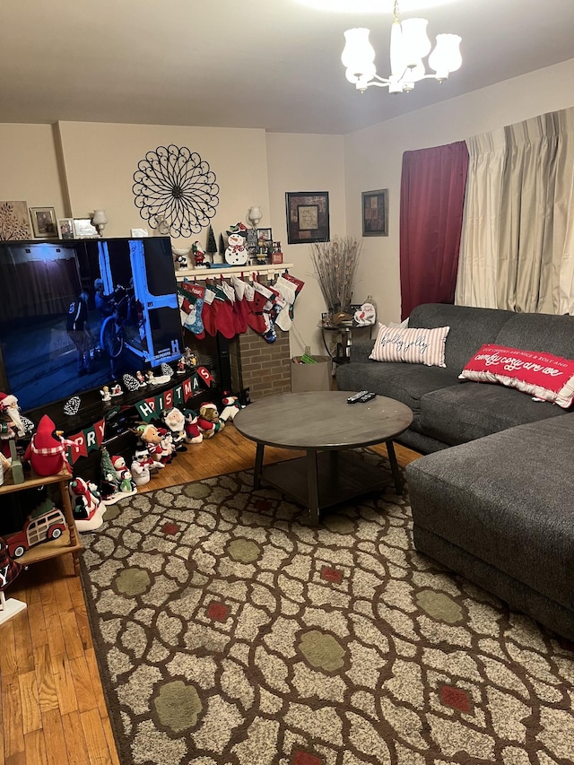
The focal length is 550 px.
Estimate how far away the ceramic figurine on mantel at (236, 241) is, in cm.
442.6
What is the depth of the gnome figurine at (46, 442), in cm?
220.5
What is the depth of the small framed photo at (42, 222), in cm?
396.1
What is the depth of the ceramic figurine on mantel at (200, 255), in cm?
430.5
